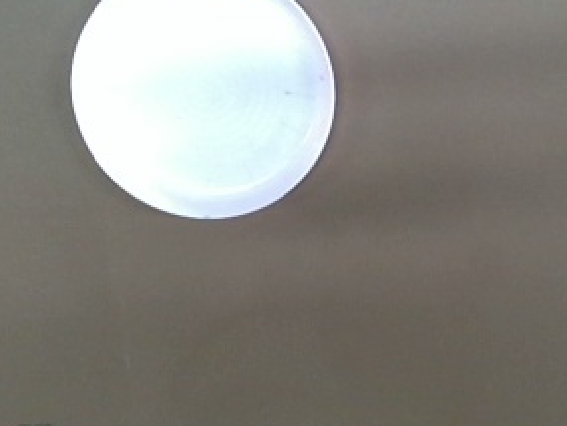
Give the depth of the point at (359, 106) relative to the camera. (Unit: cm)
The z-distance from the camera to the point at (359, 106) is 55.5 cm.
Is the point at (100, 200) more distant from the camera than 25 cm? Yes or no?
yes
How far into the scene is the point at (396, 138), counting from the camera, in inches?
The camera is separated from the point at (396, 138) by 22.1 in.
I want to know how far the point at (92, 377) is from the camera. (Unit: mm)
Seen from the camera, the point at (92, 377) lies at a depth of 651 mm.
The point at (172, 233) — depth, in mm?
The distance from the camera to the point at (172, 233) is 601 mm.
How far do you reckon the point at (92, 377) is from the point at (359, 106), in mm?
The actual distance between the point at (92, 377) and the point at (359, 106) is close to 314 mm.
